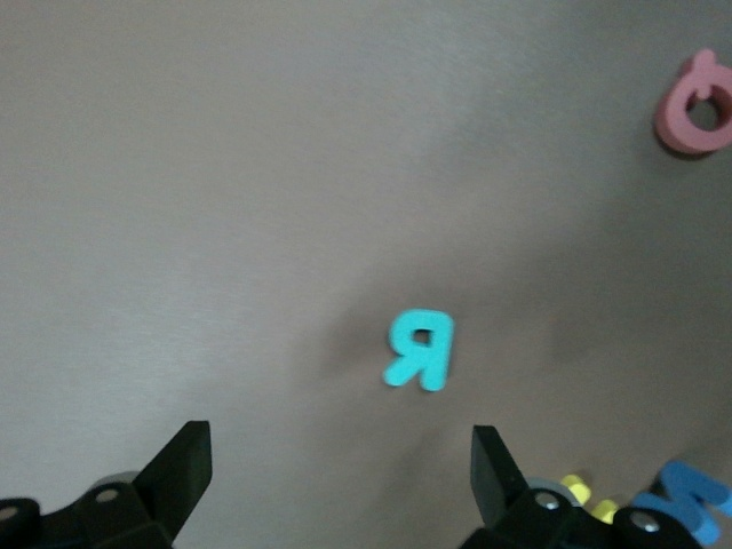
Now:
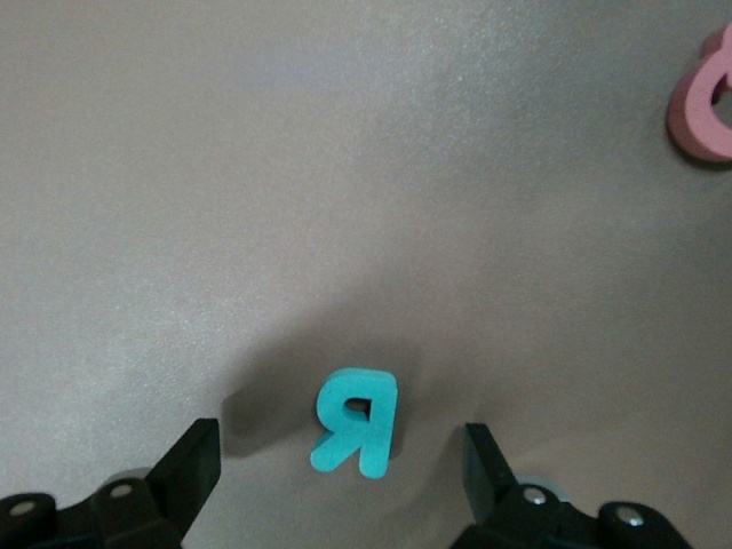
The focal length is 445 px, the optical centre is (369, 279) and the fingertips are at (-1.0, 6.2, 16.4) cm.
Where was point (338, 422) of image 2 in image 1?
[406, 348]
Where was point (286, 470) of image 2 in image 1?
[364, 385]
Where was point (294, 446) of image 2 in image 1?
[371, 365]
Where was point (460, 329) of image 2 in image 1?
[499, 280]
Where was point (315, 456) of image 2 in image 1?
[386, 374]
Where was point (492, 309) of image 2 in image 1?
[523, 264]
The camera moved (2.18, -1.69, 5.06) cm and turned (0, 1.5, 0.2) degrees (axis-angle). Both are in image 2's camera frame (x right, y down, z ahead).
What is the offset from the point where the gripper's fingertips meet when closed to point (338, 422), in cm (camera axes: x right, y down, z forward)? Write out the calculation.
Match in image 1: (406, 348)
Lens distortion: small
Corrected for the turn = (406, 348) rotated by (0, -1.5, -0.2) degrees = (395, 348)
Parallax in y = 348 - 422 = -74 px
Pixels from centre = 348 - 279 = 69 px
Depth = (focal length · move down - pixels from centre · move ahead) / parallax = (445 · (-1.69) - 69 · 5.06) / (-74) = (-752.05 - 349.14) / (-74) = -1101.19 / (-74) = 14.9 cm
Right of the camera = (x - centre x) · depth / focal length = (338 - 369) · 14.9 / 445 = -1.0 cm
Down from the camera = (y - centre y) · depth / focal length = (422 - 279) · 14.9 / 445 = 4.8 cm
From the fingertips = (right, down, depth) - fingertips = (-1.0, 4.8, 14.9) - (-1.0, 6.2, 16.4) = (0.0, -1.4, -1.5) cm
Would the fingertips close on that exact spot? maybe
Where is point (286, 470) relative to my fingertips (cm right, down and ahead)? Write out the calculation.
Match in image 1: (364, 385)
Lens distortion: small
Corrected for the turn = (364, 385) rotated by (0, -1.5, -0.2) degrees = (353, 385)
Parallax in y = 385 - 470 = -85 px
Pixels from centre = 385 - 279 = 106 px
Depth = (focal length · move down - pixels from centre · move ahead) / parallax = (445 · (-1.69) - 106 · 5.06) / (-85) = (-752.05 - 536.36) / (-85) = -1288.41 / (-85) = 15.2 cm
Right of the camera = (x - centre x) · depth / focal length = (286 - 369) · 15.2 / 445 = -2.8 cm
Down from the camera = (y - centre y) · depth / focal length = (470 - 279) · 15.2 / 445 = 6.5 cm
From the fingertips = (right, down, depth) - fingertips = (-2.8, 6.5, 15.2) - (-1.0, 6.2, 16.4) = (-1.8, 0.3, -1.2) cm
Would the fingertips close on that exact spot? yes
